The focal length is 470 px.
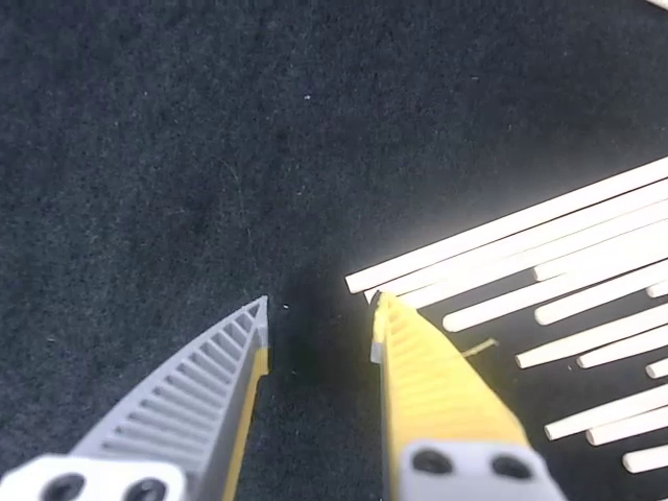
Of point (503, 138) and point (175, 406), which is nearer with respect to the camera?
point (175, 406)

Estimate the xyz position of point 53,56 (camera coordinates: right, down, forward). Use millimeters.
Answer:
(-76, -53, 135)

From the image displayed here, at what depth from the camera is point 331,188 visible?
0.465ft

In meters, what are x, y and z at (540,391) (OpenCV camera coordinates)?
(0.068, 0.046, 0.148)

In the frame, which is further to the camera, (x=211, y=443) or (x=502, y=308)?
(x=502, y=308)

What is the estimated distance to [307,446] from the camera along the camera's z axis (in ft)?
0.473

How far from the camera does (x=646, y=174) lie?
14.8 cm

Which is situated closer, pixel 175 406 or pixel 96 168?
pixel 175 406

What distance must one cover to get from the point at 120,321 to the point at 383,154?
92 mm

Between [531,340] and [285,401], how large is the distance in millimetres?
78

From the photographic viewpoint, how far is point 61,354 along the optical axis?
13.8 centimetres

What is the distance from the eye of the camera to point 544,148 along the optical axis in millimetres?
146

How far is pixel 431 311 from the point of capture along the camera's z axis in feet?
0.477

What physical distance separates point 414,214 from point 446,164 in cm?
1.8

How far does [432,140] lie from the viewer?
144 millimetres

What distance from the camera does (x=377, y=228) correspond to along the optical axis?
143 millimetres

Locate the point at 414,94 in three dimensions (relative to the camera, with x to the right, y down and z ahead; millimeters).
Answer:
(28, -45, 143)

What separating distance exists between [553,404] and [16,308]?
0.164 metres

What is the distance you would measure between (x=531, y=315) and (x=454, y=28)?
0.090m

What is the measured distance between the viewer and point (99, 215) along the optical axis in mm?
137

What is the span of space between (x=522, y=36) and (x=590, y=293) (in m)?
0.082
